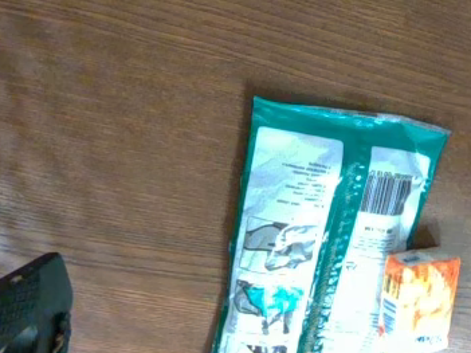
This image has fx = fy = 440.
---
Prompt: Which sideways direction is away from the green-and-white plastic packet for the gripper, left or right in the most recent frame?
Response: Left.

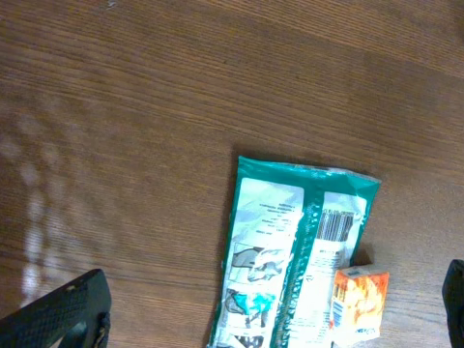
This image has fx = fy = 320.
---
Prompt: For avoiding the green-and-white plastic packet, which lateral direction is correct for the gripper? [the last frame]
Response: Left.

